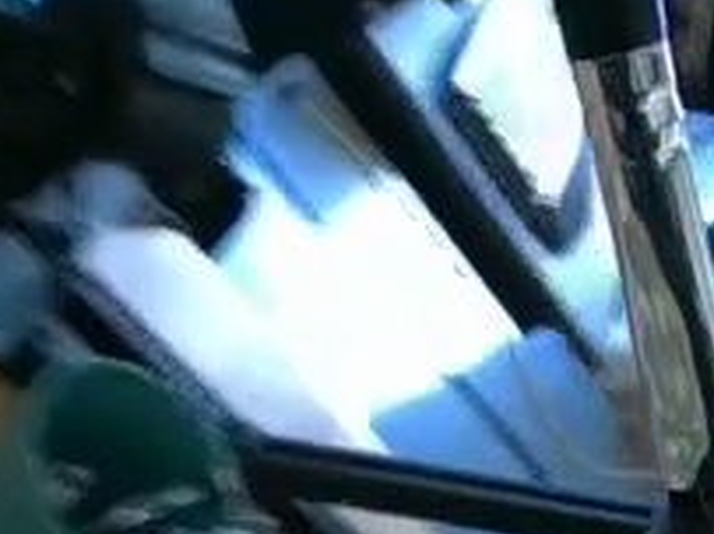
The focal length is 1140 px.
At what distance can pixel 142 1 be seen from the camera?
0.45 metres

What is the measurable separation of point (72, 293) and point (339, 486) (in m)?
0.15

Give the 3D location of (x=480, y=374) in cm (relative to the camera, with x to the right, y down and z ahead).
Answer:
(32.4, 27.9, 294.7)

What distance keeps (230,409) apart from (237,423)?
0.070ft

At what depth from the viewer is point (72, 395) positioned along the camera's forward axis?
40.3 cm

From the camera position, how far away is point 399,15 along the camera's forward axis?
972mm

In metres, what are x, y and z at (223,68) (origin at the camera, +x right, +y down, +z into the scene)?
(-0.050, -0.078, 0.484)

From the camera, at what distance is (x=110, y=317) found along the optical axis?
0.58m

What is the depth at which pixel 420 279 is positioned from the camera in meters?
2.92

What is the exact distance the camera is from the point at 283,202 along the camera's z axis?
8.491ft

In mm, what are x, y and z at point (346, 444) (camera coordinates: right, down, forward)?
(-4, 112, 722)

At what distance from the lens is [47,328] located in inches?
21.43

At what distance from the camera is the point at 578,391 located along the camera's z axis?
11.244 feet

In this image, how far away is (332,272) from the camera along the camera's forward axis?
2.61 meters

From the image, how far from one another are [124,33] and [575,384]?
10.150 feet
